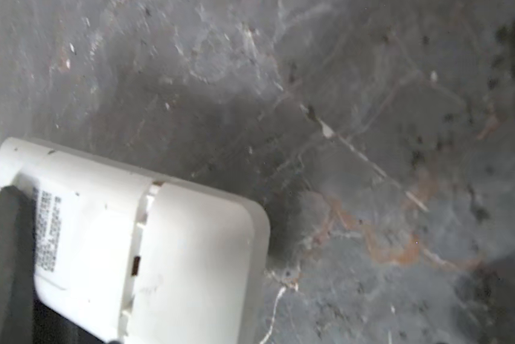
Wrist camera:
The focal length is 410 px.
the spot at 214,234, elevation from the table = 33 mm
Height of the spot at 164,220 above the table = 39 mm
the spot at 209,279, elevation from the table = 36 mm
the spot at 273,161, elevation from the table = 0 mm
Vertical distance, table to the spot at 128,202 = 44 mm
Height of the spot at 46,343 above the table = 61 mm
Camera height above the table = 97 mm
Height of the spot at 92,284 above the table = 53 mm
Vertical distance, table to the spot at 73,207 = 52 mm
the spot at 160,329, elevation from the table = 45 mm
